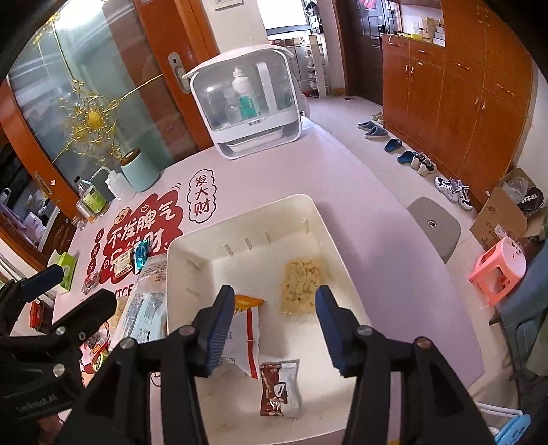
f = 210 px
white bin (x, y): (319, 219)
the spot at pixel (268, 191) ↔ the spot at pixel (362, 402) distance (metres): 0.453
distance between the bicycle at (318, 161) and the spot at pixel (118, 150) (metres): not in frame
